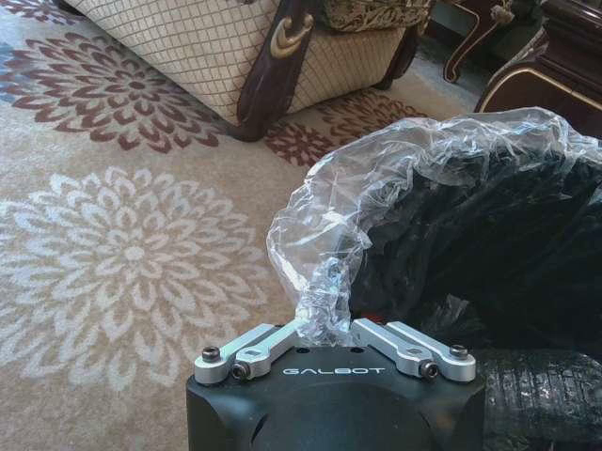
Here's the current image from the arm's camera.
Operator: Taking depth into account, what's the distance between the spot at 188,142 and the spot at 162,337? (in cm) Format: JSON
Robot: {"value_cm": 50.2}
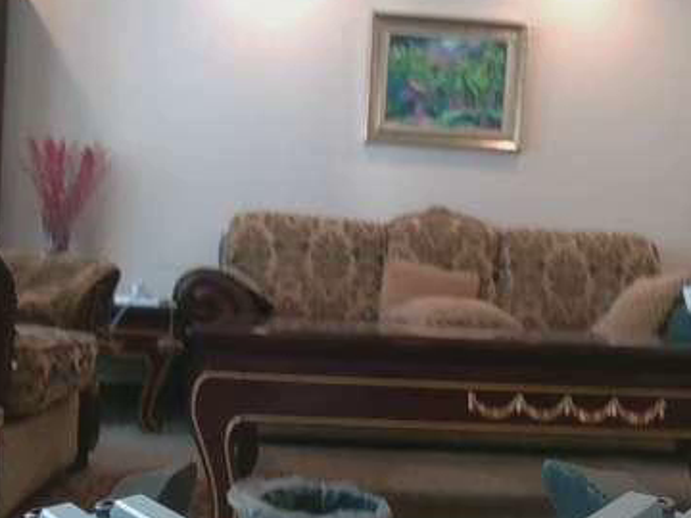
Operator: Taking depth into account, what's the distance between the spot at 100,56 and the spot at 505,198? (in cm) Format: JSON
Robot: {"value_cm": 215.0}
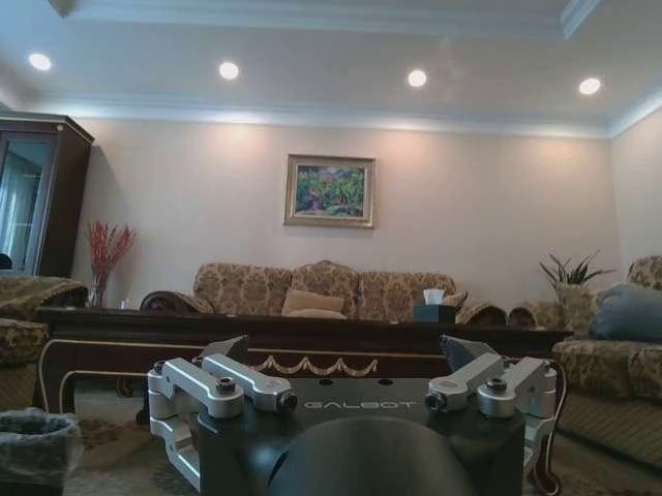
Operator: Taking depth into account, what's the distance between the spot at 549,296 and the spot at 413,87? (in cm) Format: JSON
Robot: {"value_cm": 212.8}
